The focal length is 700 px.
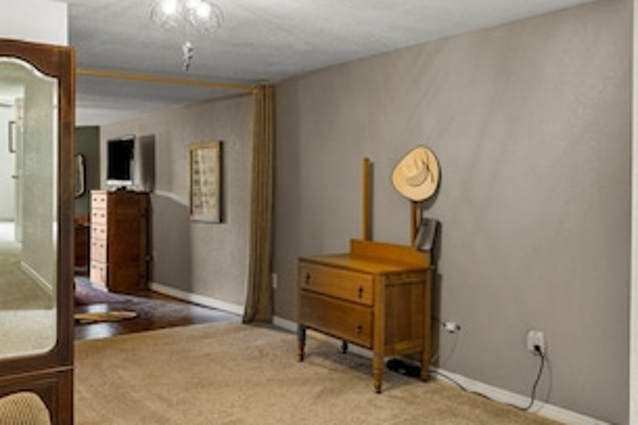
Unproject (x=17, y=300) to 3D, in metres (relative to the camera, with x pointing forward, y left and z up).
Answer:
(3.23, 1.33, -0.39)

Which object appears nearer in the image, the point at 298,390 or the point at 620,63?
the point at 620,63

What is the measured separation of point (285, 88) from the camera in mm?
6026

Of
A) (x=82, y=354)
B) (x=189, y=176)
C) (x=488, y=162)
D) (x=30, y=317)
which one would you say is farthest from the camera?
(x=189, y=176)

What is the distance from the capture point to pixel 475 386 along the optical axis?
4.15m

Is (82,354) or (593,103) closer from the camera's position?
(593,103)

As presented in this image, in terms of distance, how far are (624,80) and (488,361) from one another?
1.77 meters

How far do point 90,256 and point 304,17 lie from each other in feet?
19.1

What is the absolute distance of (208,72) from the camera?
573 centimetres

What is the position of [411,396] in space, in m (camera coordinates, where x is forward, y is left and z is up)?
(4.08, -0.55, -1.08)

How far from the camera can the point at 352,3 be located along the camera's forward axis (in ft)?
11.7

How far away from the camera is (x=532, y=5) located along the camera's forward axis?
3516mm

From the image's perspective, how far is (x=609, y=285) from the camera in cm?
340

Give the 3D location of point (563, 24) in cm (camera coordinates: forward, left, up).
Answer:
(359, -130, 100)

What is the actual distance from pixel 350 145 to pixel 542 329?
2127 mm

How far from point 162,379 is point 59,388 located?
50.0 inches

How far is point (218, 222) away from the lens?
23.1ft

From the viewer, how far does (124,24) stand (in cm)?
412

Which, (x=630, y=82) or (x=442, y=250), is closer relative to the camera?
(x=630, y=82)

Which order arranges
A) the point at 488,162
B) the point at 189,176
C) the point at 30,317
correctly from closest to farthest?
the point at 30,317, the point at 488,162, the point at 189,176

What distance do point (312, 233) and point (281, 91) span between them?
1.31 metres

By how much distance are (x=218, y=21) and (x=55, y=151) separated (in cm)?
125

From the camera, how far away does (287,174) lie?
603 cm
